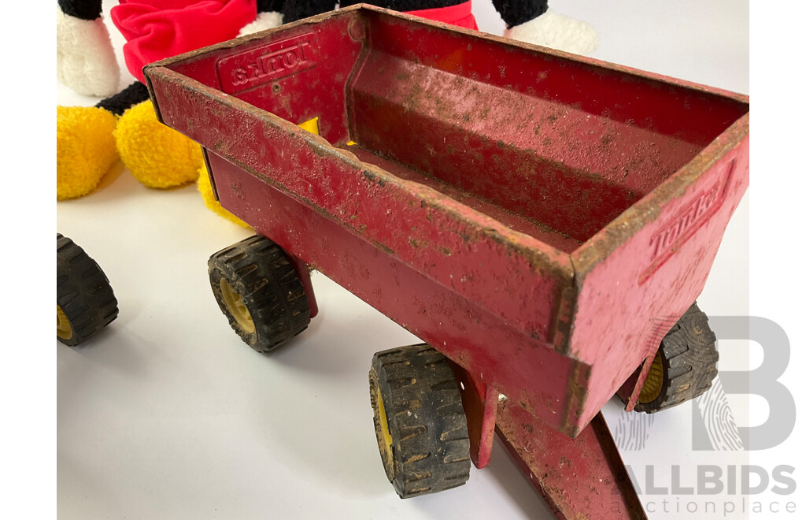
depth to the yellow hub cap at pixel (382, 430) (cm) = 33
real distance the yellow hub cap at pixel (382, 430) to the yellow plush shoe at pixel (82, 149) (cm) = 26
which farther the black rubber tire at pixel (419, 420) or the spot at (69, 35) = spot at (69, 35)
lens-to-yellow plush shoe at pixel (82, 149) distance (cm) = 49
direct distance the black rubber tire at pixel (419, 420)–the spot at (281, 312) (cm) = 10
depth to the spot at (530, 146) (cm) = 38
